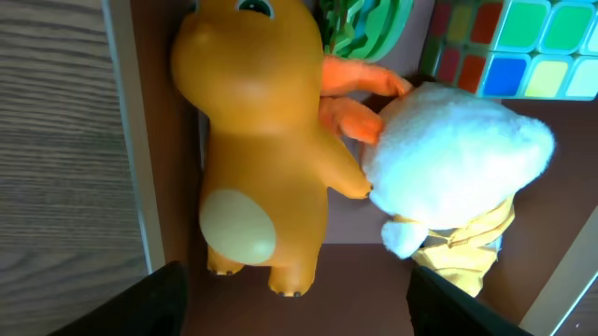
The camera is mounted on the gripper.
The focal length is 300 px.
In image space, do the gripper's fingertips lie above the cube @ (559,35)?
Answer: no
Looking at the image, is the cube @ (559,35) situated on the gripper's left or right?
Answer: right
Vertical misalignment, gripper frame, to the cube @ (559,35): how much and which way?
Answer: 6.7 cm up
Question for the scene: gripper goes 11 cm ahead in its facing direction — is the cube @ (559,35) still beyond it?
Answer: no
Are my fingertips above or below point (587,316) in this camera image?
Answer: above
